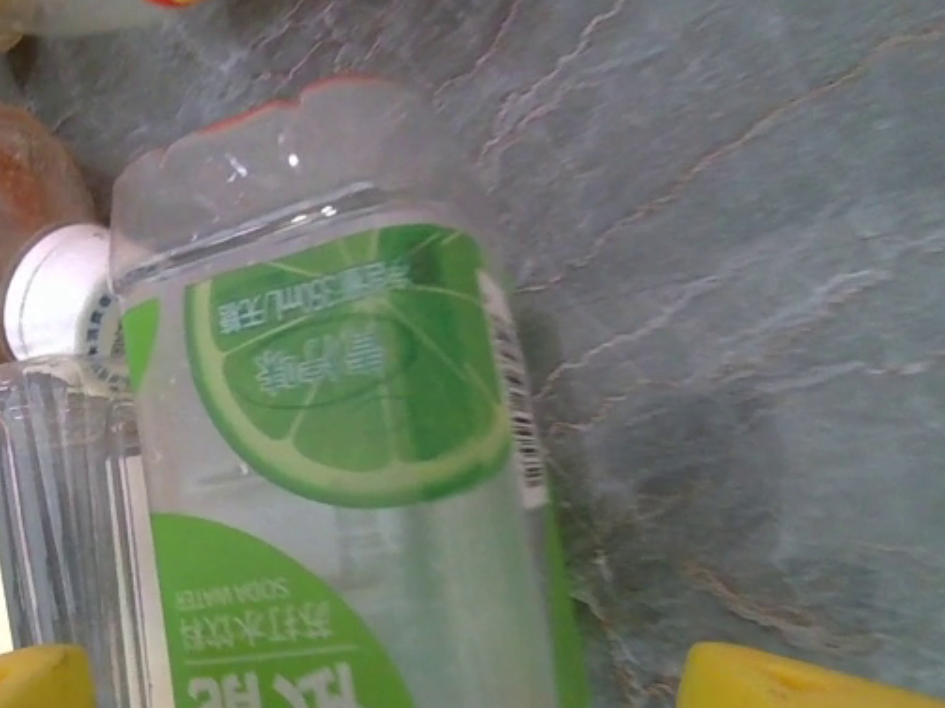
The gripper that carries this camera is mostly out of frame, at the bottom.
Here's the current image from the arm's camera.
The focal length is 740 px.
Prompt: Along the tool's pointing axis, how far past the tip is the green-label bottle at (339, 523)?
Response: It's 0.3 inches.

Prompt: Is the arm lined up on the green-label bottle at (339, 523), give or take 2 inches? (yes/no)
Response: yes

